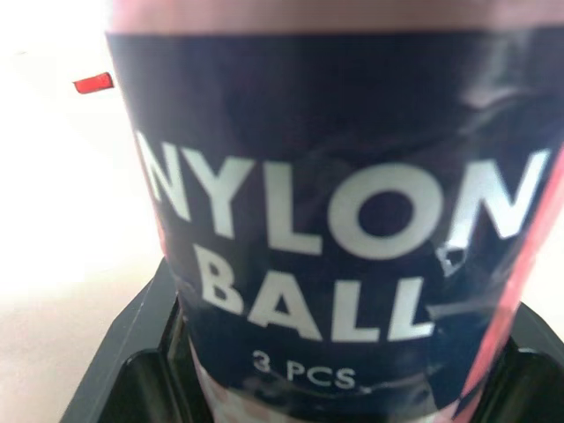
distant one of pixel (37, 272), pixel (23, 321) ... Pixel (37, 272).
depth at pixel (214, 50) ... 37 mm.
pixel (113, 340) distance to camera ... 60 mm.
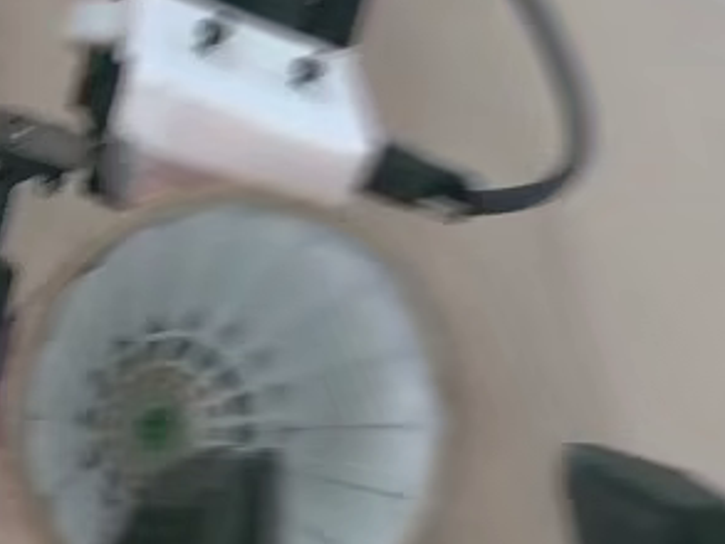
distant one of pixel (303, 137), pixel (290, 16) ... Pixel (290, 16).
depth at pixel (337, 112) ... 181 mm.
pixel (246, 53) distance to camera ... 183 mm.
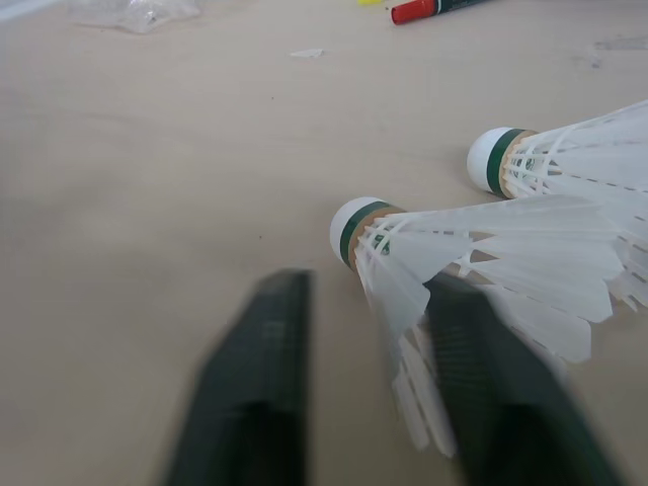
distant one of pixel (500, 248), pixel (598, 76) ... Pixel (598, 76).
depth at pixel (602, 150) ... 123 mm.
pixel (200, 244) distance to camera ... 159 mm.
